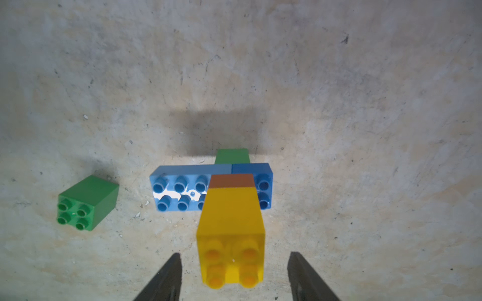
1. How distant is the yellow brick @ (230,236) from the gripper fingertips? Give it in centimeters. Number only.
2.4
